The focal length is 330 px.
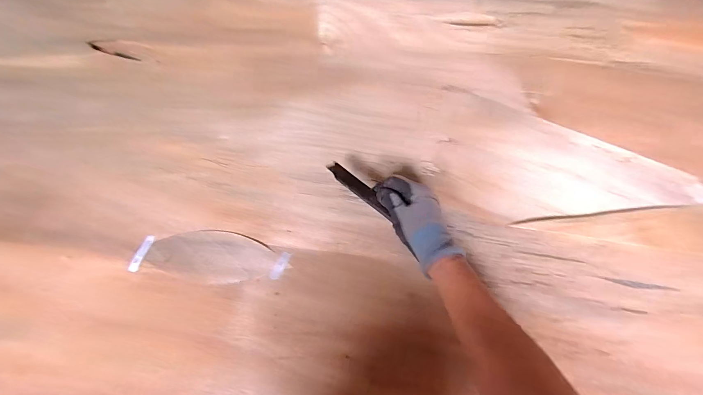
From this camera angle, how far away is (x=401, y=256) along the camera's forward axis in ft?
1.614

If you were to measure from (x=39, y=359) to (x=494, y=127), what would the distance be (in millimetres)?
761

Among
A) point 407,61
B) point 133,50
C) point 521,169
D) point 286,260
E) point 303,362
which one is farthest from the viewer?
point 133,50

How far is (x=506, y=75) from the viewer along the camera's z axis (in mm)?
661

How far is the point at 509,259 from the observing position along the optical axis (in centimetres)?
47.9

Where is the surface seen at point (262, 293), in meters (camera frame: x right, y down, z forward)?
(-0.124, 0.134, 0.464)

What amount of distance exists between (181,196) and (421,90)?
1.598ft

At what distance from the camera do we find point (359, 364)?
451mm

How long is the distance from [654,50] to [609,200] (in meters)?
0.457

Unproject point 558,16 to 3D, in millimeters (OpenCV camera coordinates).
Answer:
(446, -390, 685)

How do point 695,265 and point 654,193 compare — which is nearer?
point 695,265

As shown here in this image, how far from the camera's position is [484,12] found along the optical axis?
0.721m

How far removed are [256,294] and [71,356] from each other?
25.2cm

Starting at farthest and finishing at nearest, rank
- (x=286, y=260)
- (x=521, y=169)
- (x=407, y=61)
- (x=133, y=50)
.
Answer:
(x=133, y=50), (x=407, y=61), (x=521, y=169), (x=286, y=260)

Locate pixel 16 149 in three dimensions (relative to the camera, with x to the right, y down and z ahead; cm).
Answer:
(-63.3, -9.2, 63.7)

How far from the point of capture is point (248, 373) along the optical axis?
1.382 ft

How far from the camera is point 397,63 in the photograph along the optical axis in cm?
69.6

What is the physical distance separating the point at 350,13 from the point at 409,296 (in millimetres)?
637

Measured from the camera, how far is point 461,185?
54.9 cm

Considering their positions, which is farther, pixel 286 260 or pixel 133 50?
pixel 133 50

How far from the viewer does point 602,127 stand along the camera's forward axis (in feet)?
1.928

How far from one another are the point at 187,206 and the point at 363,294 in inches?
12.81
